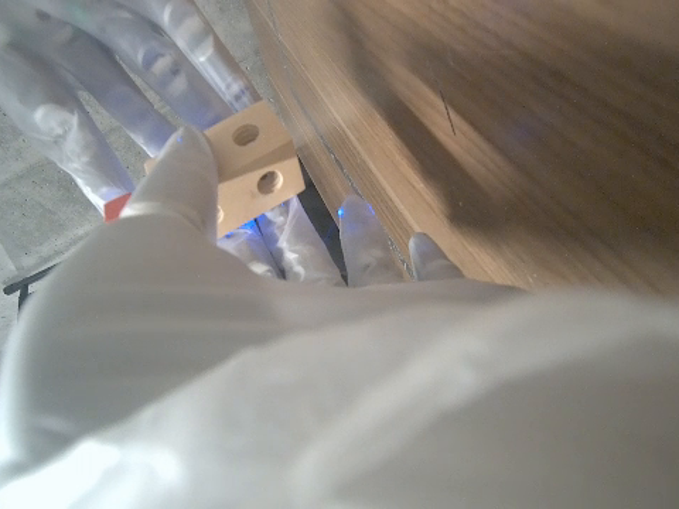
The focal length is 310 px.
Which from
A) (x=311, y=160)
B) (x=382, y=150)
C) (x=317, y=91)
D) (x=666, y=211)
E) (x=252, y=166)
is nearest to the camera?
(x=666, y=211)

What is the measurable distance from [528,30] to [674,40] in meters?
0.042

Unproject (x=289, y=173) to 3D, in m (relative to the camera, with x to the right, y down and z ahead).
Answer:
(-0.022, -0.032, 0.134)

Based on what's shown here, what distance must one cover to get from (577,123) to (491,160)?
0.045 m

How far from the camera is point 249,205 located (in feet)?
0.441

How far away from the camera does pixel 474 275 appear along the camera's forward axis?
8.51 inches

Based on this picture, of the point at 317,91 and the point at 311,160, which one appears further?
the point at 311,160

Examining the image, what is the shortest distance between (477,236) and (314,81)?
279 mm

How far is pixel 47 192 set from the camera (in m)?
0.668

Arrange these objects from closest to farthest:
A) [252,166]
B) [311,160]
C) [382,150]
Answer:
[252,166], [382,150], [311,160]

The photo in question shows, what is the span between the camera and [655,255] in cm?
10.4

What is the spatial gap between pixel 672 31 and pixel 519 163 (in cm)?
6.0

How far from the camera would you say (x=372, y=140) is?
0.938ft

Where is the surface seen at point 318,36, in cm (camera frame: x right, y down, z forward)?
(-2.0, -18.9, 30.1)

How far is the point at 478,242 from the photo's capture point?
194mm

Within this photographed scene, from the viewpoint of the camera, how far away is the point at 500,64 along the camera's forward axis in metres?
0.128

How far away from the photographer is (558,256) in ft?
0.464

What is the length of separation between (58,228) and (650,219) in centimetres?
102.2

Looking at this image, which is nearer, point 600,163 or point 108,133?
point 600,163

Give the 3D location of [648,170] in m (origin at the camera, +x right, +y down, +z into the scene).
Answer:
(0.087, -0.022, 0.096)

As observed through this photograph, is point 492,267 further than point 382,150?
No

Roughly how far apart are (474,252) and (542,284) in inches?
1.95

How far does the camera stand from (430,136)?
0.196 metres
